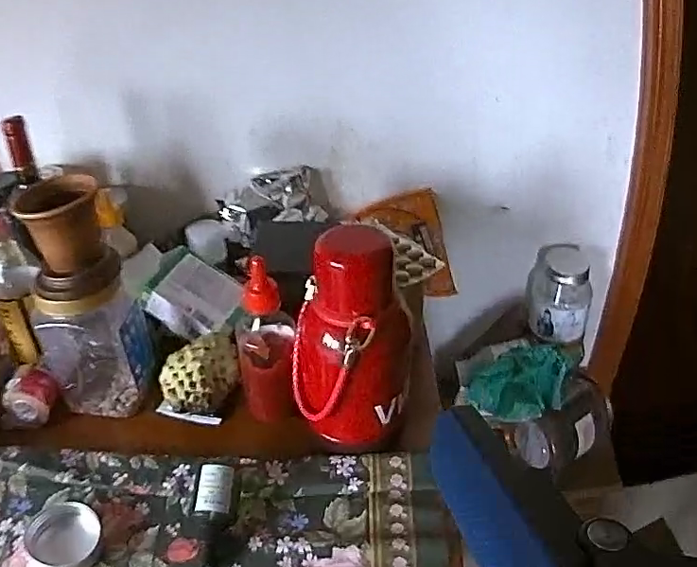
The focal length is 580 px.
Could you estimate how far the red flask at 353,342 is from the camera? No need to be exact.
Around 465 millimetres.
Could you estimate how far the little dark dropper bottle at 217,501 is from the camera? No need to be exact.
Around 445 millimetres.
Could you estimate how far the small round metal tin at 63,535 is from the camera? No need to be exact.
Around 439 millimetres.
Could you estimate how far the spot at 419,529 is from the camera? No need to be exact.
Around 458 millimetres.
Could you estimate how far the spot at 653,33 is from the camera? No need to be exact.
Around 672 millimetres.
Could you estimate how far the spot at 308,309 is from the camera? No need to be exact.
Around 495 millimetres.
